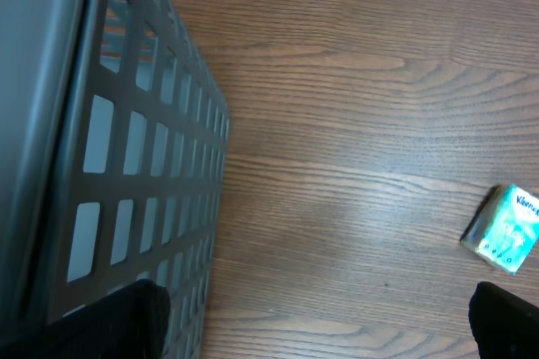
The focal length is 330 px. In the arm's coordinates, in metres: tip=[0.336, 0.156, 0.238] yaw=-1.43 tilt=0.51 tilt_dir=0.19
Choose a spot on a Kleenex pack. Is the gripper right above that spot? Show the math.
Kleenex pack: at (509, 224)
Going straight down, the gripper lands at: (320, 224)
Error right in the image ~ 0.180 m
Error up in the image ~ 0.005 m
Image right, in the arm's axes = (cos(yaw), sin(yaw)) = (cos(-1.43), sin(-1.43)) = (0.140, -0.990)
Image up, in the arm's axes = (-sin(yaw), cos(yaw)) = (0.990, 0.140)
Move = error right * image right + error up * image up = 0.180 * (0.140, -0.990) + 0.005 * (0.990, 0.140) = (0.030, -0.177) m
Goal = tip + move = (0.336, 0.156) + (0.030, -0.177) = (0.366, -0.021) m
Length of the move = sqrt(0.030**2 + (-0.177)**2) = 0.180 m
Lined up (within 0.02 m)? 0.180 >= 0.02, so no
